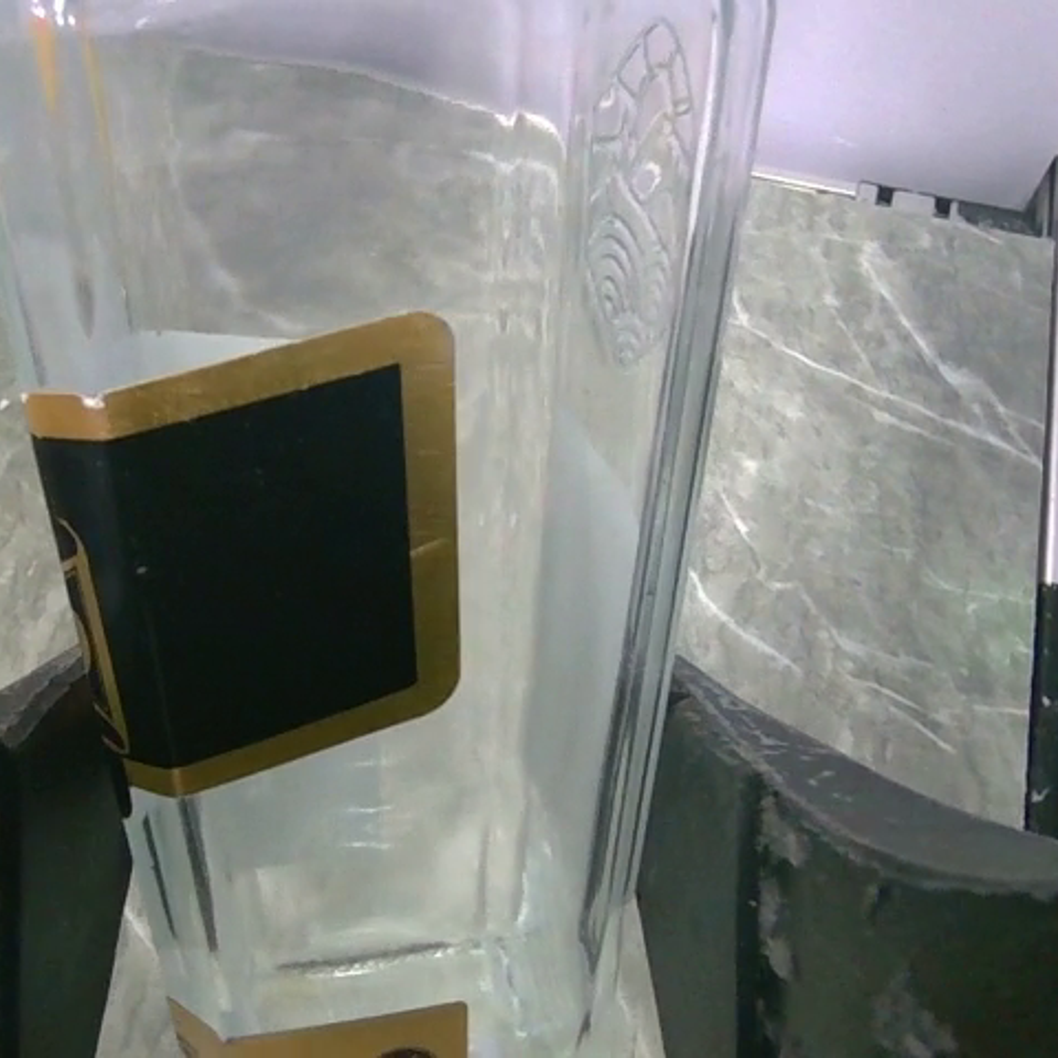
Operator: With the gripper fingers opening to 0.02 m, is the label narrow enough to fit between them?
Options: Yes | No
Robot: No
Operator: Look at the bottle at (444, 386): is the label to its left or its right in the photo?
Options: left | right
Robot: left
